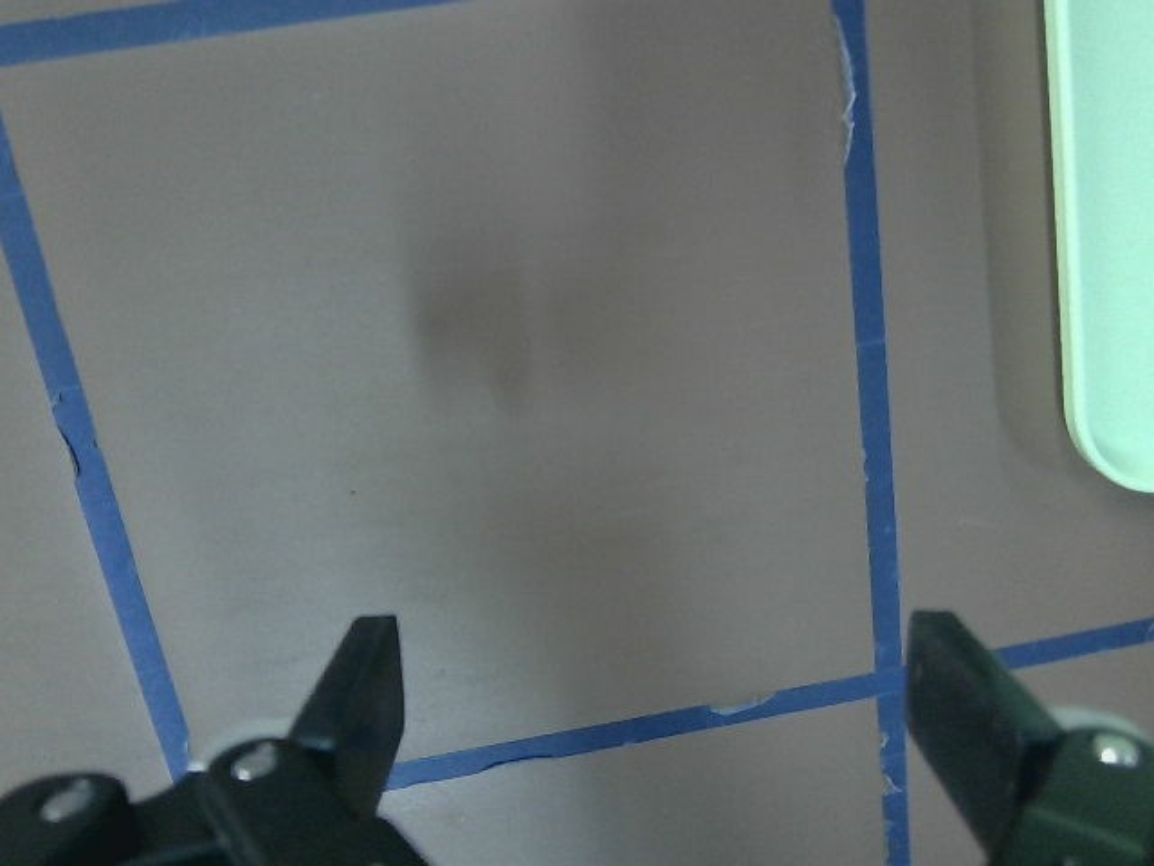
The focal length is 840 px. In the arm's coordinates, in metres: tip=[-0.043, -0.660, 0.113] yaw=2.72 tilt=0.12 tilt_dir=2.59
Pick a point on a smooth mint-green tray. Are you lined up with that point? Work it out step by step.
Smooth mint-green tray: at (1100, 40)
Where the gripper would land: (593, 476)
Error right in the picture: about 0.153 m
Error up in the picture: about 0.129 m
Picture right, in the arm's axes = (cos(yaw), sin(yaw)) = (cos(2.72), sin(2.72)) = (-0.912, 0.409)
Picture up, in the arm's axes = (-sin(yaw), cos(yaw)) = (-0.409, -0.912)
Move = error right * picture right + error up * picture up = 0.153 * (-0.912, 0.409) + 0.129 * (-0.409, -0.912) = (-0.192, -0.055) m
Goal = tip + move = (-0.043, -0.660) + (-0.192, -0.055) = (-0.235, -0.715) m
Length of the move = sqrt((-0.192)^2 + (-0.055)^2) = 0.200 m
Lined up (within 0.02 m)? 0.200 >= 0.02, so no
